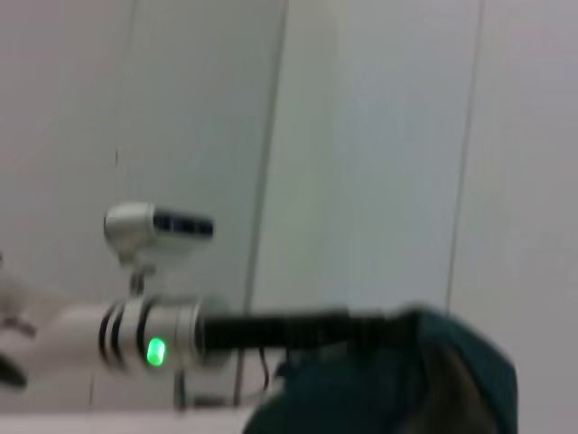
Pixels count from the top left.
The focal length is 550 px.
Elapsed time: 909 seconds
1. What's the range from the camera to the spot at x=211, y=166? I need it in inches. A rough figure will do. Tell me briefly.
The depth at the spot at x=211, y=166 is 54 in.
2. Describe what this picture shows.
A blurry view of a white robot arm with a glowing green light and a black end section next to a dark teal object, in front of pale wall panels.
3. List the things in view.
A white robot arm with a green light, a small white and black device above it, a dark teal object, and pale wall panels.
4. Can you tell how far the spot at x=298, y=188 is from the camera? I need it in inches. A rough figure will do. Use a full sentence.
In this image, the depth of the spot at x=298, y=188 is roughly 46 in.
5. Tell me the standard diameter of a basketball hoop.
A standard basketball hoop is 18 inches (about 46 cm) in diameter.
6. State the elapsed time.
The elapsed time is 909 seconds.
7. distance camera the point seen at x=378, y=394
I need it in inches. A rough figure will do. Use a full sentence.
The point seen at x=378, y=394 has a depth from the camera of 13 in.
